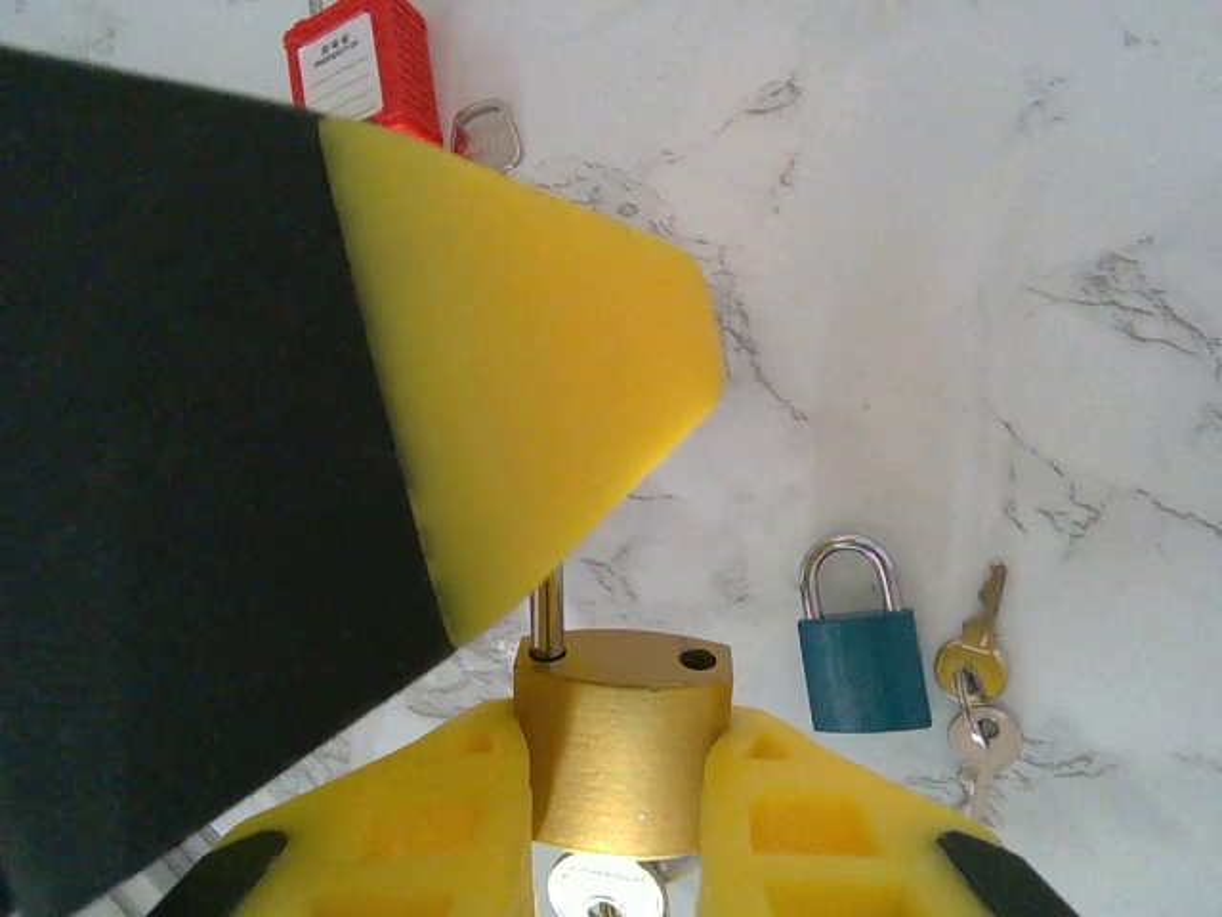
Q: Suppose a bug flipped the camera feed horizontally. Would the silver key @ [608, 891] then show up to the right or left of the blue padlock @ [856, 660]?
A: right
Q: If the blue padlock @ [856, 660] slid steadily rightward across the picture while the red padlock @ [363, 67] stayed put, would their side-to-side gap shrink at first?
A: no
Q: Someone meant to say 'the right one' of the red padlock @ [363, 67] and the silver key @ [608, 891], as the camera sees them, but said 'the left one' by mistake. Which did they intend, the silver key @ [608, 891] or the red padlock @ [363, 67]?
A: the silver key
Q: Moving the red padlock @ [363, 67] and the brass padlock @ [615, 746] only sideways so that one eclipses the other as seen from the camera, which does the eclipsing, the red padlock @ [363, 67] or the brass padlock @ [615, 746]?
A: the brass padlock
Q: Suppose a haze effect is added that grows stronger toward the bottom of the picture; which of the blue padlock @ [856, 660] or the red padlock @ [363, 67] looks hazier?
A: the blue padlock
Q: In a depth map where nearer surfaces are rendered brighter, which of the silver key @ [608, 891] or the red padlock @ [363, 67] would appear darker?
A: the red padlock
